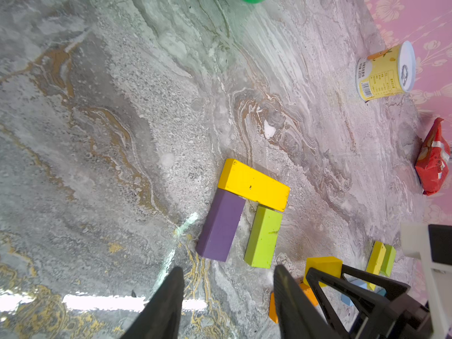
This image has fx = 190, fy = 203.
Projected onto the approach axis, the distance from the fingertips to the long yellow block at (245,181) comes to 10.4 cm.
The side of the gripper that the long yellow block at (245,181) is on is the right.
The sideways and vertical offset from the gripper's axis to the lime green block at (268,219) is 4.4 cm to the right and 5.8 cm down.
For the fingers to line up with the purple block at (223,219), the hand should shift 0.6 cm to the left.
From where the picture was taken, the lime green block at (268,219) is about 21.4 cm away.
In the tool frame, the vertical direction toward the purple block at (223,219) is down.
